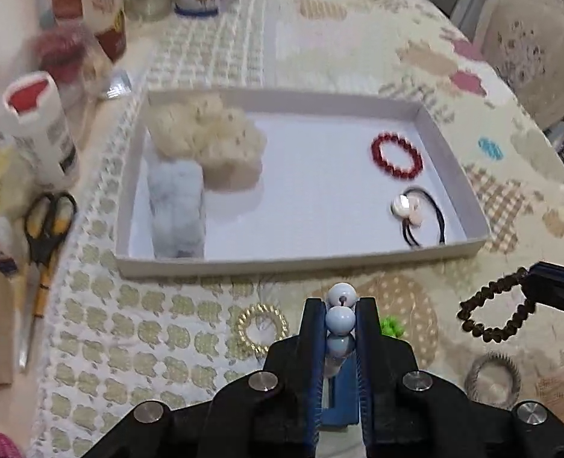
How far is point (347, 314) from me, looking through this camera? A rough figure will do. 11 centimeters.
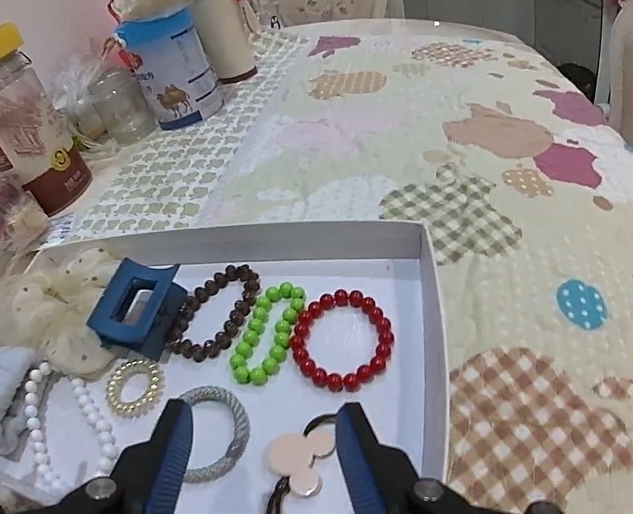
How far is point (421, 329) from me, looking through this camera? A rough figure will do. 24 centimeters.
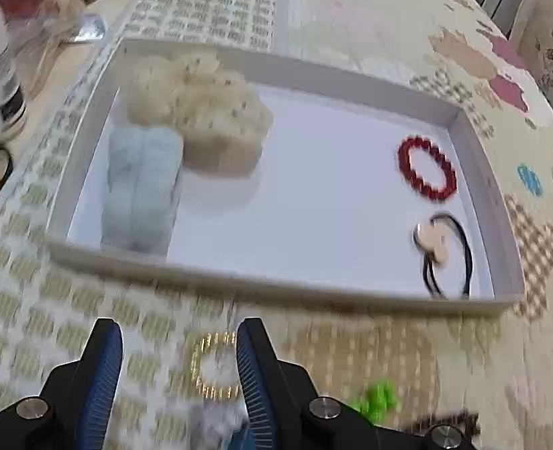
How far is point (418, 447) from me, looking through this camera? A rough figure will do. 8 centimeters.
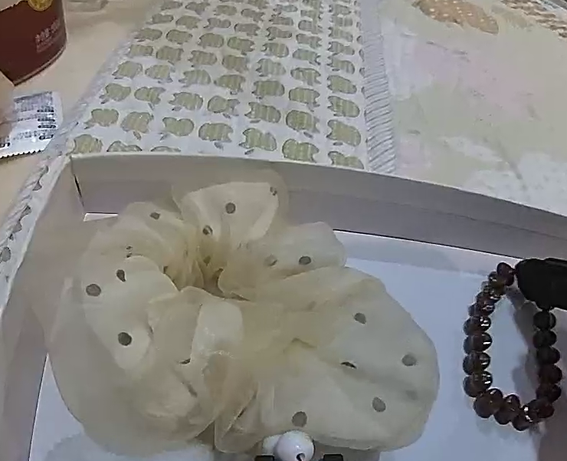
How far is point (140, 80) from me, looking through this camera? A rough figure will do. 27 centimeters.
